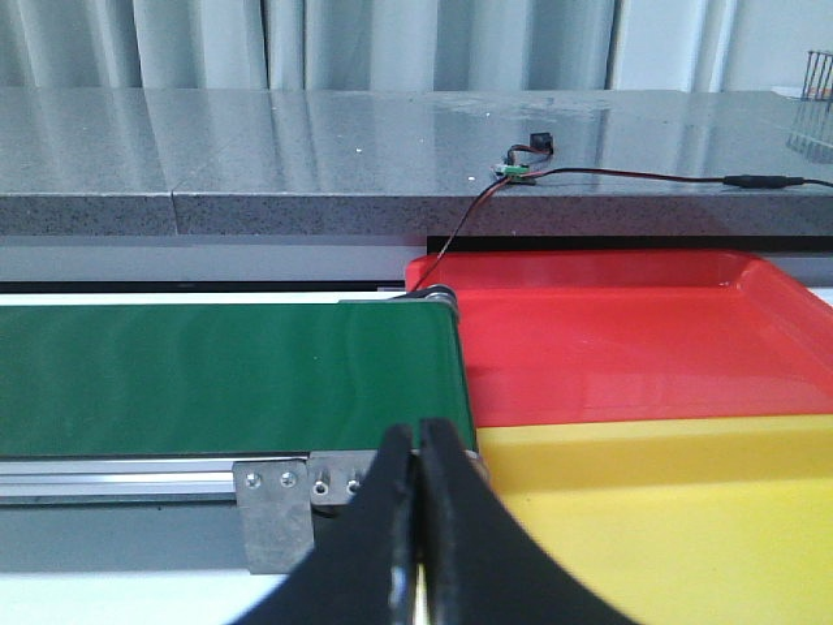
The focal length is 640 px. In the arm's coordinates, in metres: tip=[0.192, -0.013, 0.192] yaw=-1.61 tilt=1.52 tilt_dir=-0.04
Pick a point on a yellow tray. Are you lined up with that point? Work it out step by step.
Yellow tray: pixel (698, 520)
Where the gripper would land if lowered vertically: below the image
Gap right in the image ≈ 0.141 m
Gap up in the image ≈ 0.174 m
Image right, in the arm's axes = (cos(yaw), sin(yaw)) = (cos(-1.61), sin(-1.61)) = (-0.039, -0.999)
Image up, in the arm's axes = (-sin(yaw), cos(yaw)) = (0.999, -0.039)
Move = gap right × image right + gap up × image up = 0.141 × (-0.039, -0.999) + 0.174 × (0.999, -0.039) = (0.168, -0.148) m
Goal = tip + move = (0.192, -0.013) + (0.168, -0.148) = (0.360, -0.161) m
Distance to move = √(0.168² + (-0.148)²) = 0.224 m
Lined up (within 0.02 m)? 0.224 ≥ 0.02, so no
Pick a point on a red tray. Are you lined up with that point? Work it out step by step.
Red tray: pixel (577, 337)
Where the gripper would land if lowered vertically: below the image
Gap right in the image ≈ 0.123 m
Gap up in the image ≈ 0.370 m
Image right, in the arm's axes = (cos(yaw), sin(yaw)) = (cos(-1.61), sin(-1.61)) = (-0.039, -0.999)
Image up, in the arm's axes = (-sin(yaw), cos(yaw)) = (0.999, -0.039)
Move = gap right × image right + gap up × image up = 0.123 × (-0.039, -0.999) + 0.370 × (0.999, -0.039) = (0.365, -0.137) m
Goal = tip + move = (0.192, -0.013) + (0.365, -0.137) = (0.557, -0.150) m
Distance to move = √(0.365² + (-0.137)²) = 0.390 m
Lined up (within 0.02 m)? 0.390 ≥ 0.02, so no
